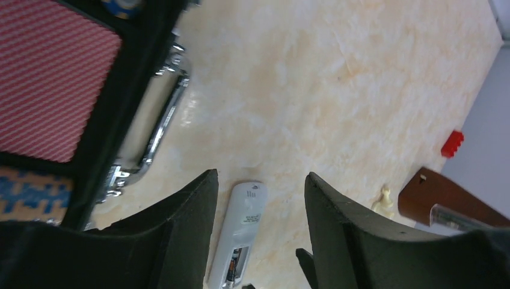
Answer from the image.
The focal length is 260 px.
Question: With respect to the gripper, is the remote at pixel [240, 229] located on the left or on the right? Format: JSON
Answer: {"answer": "left"}

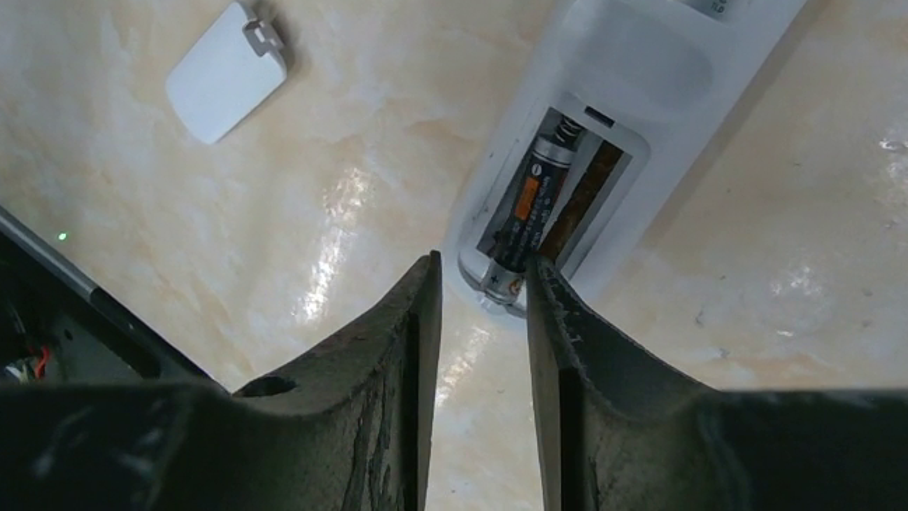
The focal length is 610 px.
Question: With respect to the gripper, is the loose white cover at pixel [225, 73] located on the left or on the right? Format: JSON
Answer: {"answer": "left"}

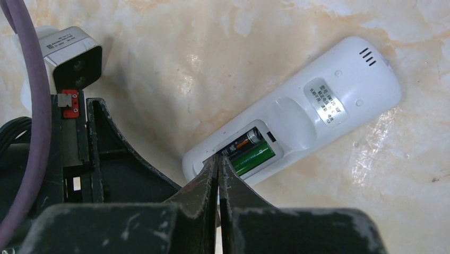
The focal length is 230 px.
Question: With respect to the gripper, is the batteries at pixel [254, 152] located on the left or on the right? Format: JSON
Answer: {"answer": "right"}

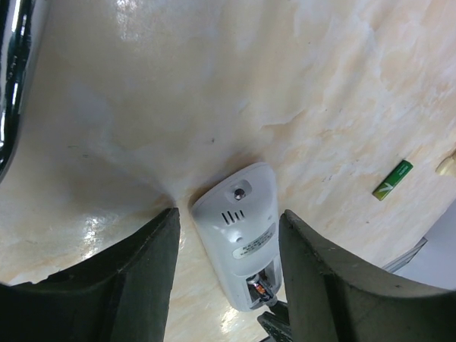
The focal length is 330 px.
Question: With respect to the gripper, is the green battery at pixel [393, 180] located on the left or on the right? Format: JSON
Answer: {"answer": "right"}

